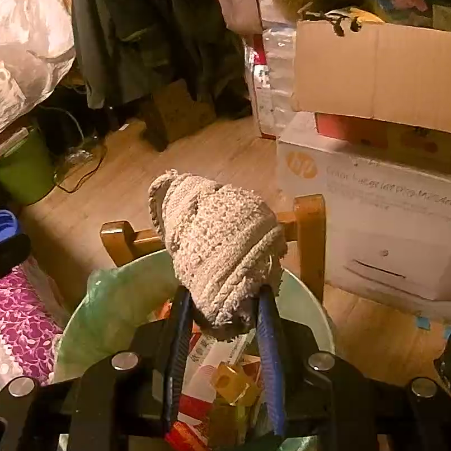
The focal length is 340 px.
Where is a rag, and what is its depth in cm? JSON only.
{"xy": [225, 242], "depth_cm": 11.7}
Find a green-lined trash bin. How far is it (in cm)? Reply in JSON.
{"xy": [23, 168], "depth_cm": 130.5}
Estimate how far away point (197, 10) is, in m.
1.005
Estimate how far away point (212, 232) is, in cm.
11.9
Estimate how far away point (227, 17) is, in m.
1.027
